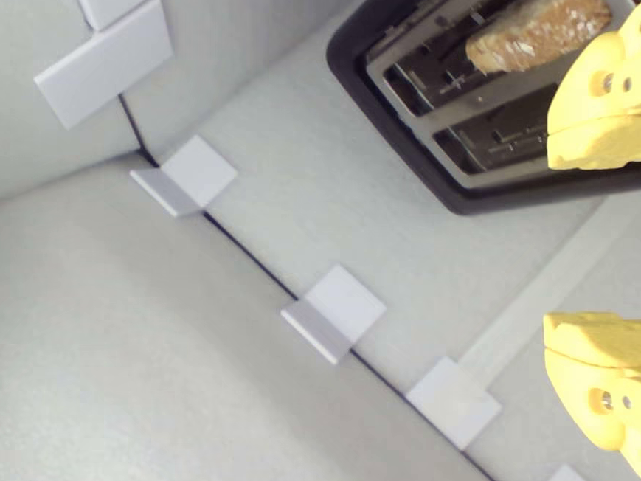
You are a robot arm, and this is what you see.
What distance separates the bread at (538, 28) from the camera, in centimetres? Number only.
35.2
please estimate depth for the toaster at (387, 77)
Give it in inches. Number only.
20.3
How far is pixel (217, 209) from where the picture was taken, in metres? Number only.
0.639
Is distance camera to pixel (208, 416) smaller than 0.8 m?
Yes.
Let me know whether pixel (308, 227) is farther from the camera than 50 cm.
Yes.
